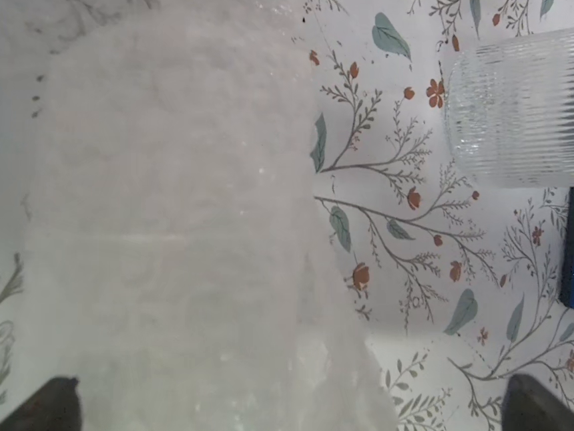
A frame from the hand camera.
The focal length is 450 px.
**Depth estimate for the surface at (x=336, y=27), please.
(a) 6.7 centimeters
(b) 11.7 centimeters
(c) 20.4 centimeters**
c

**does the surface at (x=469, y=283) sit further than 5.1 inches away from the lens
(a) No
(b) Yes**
b

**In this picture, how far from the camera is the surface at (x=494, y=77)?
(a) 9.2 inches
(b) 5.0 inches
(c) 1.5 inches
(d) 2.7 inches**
a

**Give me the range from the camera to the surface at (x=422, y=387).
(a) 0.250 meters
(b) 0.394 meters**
a

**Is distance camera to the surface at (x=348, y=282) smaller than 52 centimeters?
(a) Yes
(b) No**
a

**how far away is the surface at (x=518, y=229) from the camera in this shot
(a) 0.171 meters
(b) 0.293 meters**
b

